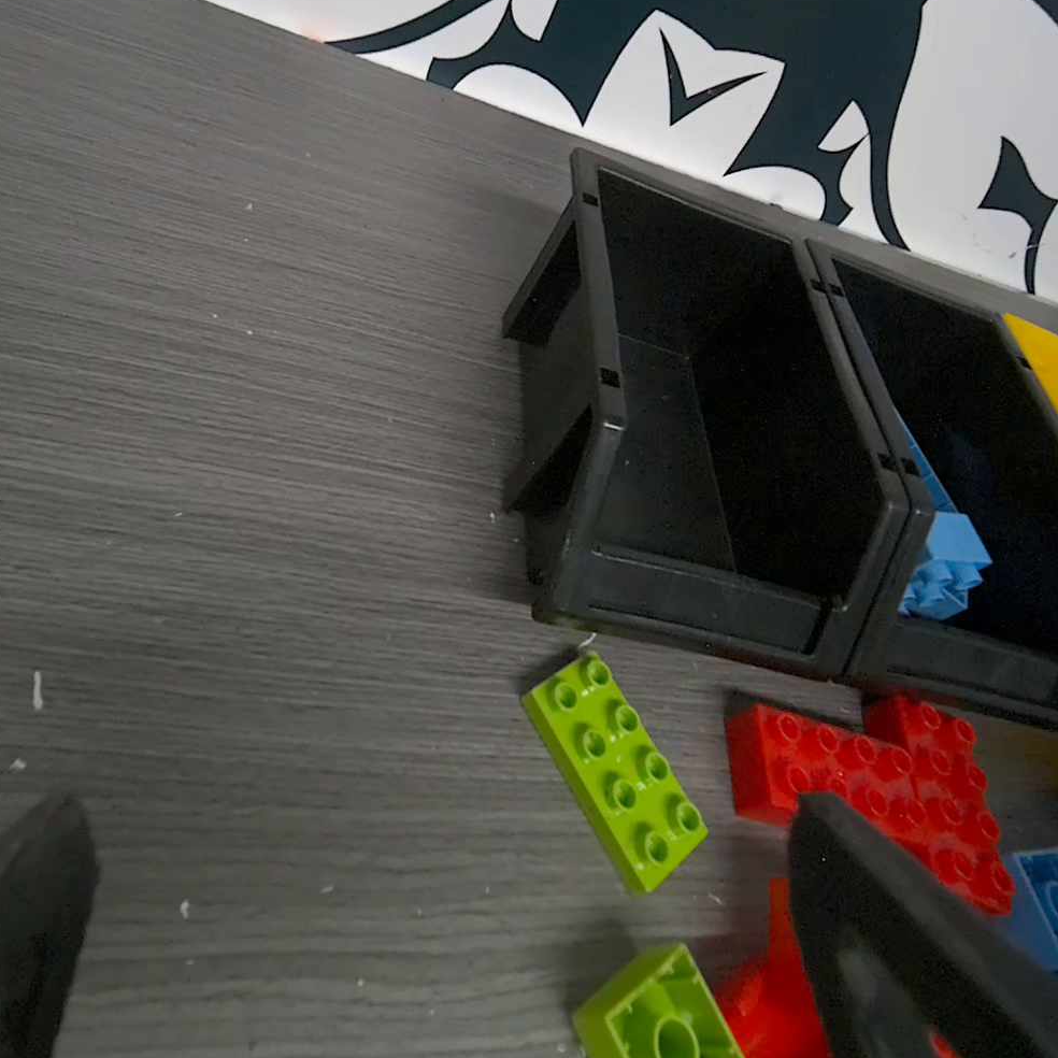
The studs-up green brick located at (645, 817) is roughly 31 millimeters across.
The camera sees the lime green lego located at (653, 1032) at a depth of 185 millimeters.
The studs-up green brick located at (645, 817) appears at a camera distance of 230 millimeters.
